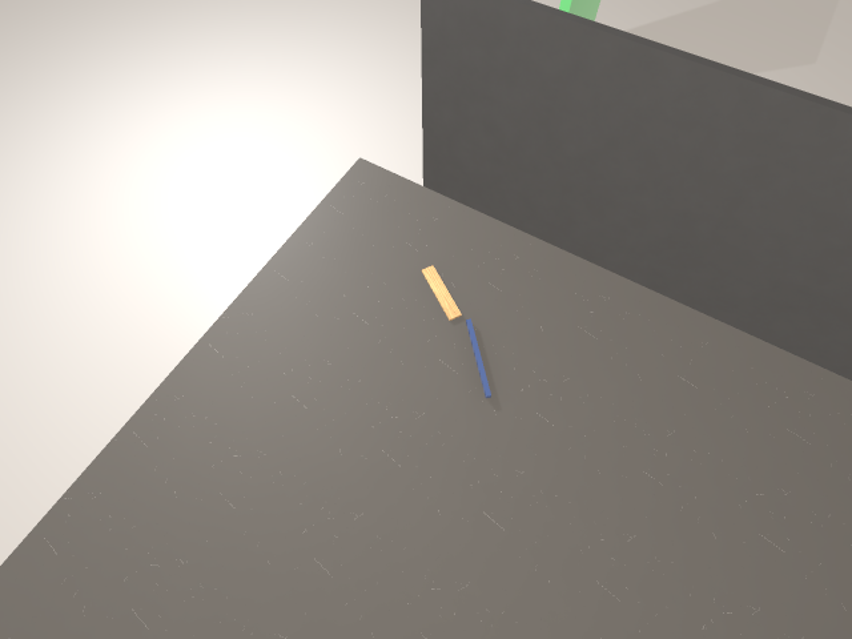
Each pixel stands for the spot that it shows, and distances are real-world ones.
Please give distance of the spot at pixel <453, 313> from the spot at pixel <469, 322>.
4 cm
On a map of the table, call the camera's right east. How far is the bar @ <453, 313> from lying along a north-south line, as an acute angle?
25°
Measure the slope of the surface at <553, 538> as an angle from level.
0°
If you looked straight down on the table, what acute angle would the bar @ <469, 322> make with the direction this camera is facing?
11°
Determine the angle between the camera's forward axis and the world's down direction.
27°
